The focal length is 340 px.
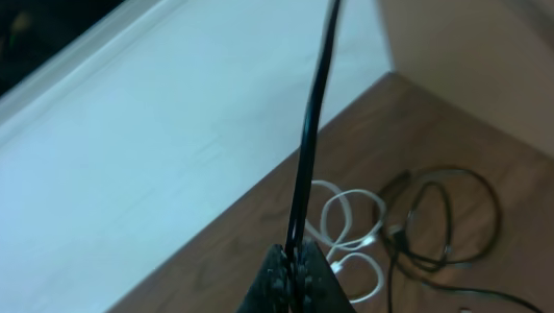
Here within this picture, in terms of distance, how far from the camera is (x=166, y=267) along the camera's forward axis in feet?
2.176

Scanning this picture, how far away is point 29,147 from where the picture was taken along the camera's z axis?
16.89 inches

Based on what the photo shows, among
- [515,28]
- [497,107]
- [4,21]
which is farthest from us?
[4,21]

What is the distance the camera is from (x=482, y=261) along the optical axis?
448 mm

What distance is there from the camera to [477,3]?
0.408 meters

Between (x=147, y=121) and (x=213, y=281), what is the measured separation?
11.97 inches

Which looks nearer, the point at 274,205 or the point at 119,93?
the point at 119,93

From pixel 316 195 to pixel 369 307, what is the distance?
0.206 meters

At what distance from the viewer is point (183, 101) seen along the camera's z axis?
1.647ft

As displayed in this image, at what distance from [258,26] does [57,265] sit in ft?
1.590

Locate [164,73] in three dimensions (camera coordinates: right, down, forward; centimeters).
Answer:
(-15.5, -11.4, 46.7)

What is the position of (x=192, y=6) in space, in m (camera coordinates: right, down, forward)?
(-0.110, -0.195, 0.441)

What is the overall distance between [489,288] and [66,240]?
608 millimetres

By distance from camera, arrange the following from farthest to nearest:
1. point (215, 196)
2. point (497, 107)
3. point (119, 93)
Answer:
point (215, 196) > point (497, 107) > point (119, 93)

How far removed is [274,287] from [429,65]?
602 millimetres

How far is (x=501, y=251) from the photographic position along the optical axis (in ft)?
1.459

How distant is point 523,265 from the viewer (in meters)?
0.426

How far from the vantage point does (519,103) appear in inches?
18.26

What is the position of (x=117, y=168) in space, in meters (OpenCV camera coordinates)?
(-0.236, 0.018, 0.504)

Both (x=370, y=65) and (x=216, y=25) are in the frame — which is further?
(x=370, y=65)

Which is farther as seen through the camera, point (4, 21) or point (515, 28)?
point (4, 21)

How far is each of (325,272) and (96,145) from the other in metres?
0.474

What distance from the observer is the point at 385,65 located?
689mm
